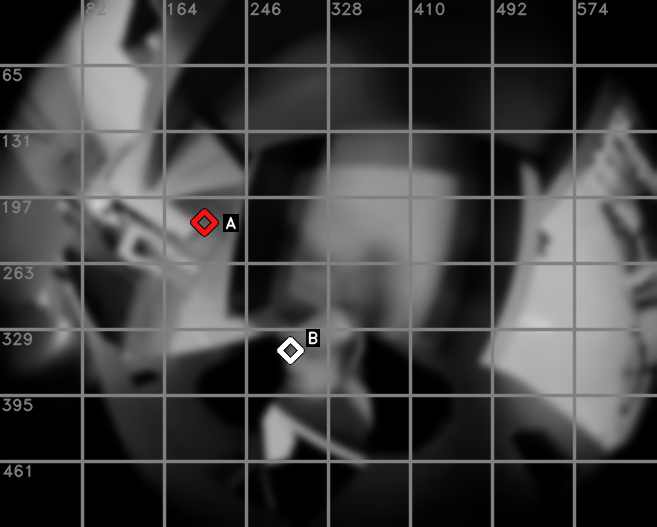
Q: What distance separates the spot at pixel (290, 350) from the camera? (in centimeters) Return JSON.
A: {"estimate_cm": 8.9}
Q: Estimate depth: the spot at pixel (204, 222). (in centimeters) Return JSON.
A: {"estimate_cm": 57.8}
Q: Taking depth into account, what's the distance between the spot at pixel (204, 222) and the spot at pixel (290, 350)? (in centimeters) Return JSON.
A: {"estimate_cm": 75.7}
